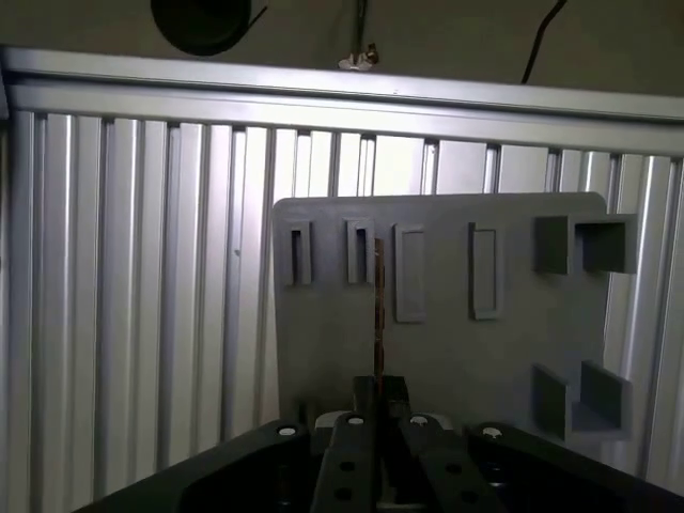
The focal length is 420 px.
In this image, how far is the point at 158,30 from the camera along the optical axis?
1034 millimetres

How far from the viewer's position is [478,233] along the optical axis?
9.87 inches

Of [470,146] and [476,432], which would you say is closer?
[476,432]

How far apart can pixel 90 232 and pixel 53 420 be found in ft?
0.400

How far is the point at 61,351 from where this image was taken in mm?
261

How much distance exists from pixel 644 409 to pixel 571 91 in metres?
0.213

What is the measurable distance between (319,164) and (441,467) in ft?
0.659

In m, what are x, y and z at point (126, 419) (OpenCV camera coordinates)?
(-0.137, 0.101, 0.266)

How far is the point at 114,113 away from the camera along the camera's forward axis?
25.2cm

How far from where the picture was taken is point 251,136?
256mm

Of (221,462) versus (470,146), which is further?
(470,146)

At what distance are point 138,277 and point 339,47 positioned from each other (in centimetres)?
94.3

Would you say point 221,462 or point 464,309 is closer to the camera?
point 221,462

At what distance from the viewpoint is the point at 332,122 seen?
0.257 metres

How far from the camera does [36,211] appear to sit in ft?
0.837

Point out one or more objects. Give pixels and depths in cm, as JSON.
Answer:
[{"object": "grey tray", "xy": [461, 363], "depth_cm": 26.2}]

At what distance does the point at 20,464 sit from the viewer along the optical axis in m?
0.265

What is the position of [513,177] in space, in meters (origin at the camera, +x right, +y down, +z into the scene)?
(0.107, -0.052, 0.263)
